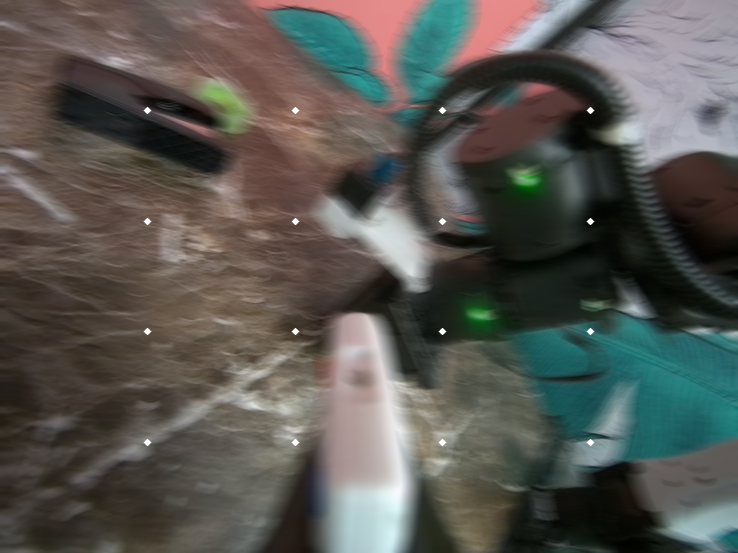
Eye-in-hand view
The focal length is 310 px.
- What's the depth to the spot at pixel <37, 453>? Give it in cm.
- 12.9 centimetres
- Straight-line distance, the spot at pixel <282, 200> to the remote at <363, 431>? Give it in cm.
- 29.2 centimetres
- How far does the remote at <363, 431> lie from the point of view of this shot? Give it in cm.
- 5.6 centimetres
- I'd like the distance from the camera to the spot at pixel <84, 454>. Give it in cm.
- 14.0 centimetres
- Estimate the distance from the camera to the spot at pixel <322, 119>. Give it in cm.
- 45.6 centimetres
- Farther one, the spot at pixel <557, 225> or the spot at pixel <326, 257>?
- The spot at pixel <326, 257>
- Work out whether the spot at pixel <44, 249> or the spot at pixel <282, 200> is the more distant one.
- The spot at pixel <282, 200>
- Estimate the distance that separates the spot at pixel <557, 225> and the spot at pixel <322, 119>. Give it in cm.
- 39.8 centimetres
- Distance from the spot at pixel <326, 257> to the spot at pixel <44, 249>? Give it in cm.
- 21.8 centimetres
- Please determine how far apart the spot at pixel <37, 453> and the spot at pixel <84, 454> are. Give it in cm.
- 1.6 centimetres
